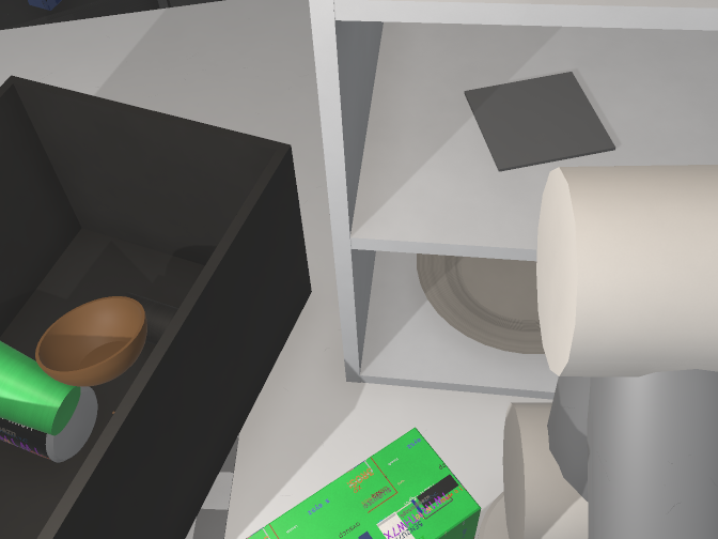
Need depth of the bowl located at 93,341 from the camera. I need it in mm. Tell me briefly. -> Close to 738 millimetres.
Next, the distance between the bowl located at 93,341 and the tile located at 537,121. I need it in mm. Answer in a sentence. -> I get 439 millimetres.
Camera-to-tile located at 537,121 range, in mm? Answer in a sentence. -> That's 702 millimetres.
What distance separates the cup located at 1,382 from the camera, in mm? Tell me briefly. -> Roughly 675 millimetres from the viewpoint.
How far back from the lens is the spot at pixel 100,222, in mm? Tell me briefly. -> Somewhere near 923 millimetres.
